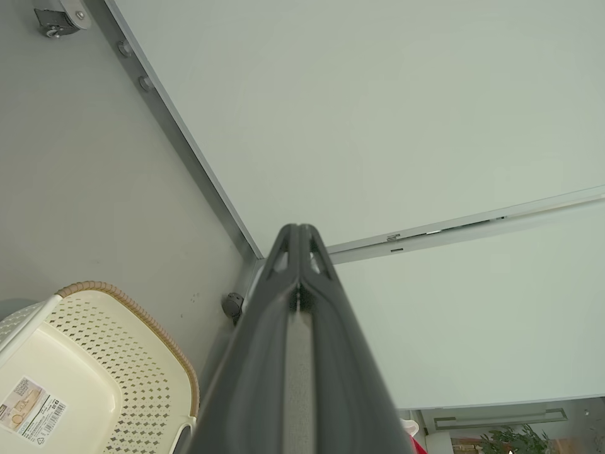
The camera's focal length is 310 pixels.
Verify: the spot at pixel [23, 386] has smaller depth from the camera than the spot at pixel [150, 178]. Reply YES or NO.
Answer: YES.
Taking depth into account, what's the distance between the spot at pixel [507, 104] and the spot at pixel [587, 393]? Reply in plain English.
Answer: The distance is about 1.309m.
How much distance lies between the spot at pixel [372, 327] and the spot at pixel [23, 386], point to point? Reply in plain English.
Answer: About 0.983m.
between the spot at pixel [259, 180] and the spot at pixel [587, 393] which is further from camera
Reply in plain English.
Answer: Looks like the spot at pixel [587, 393].
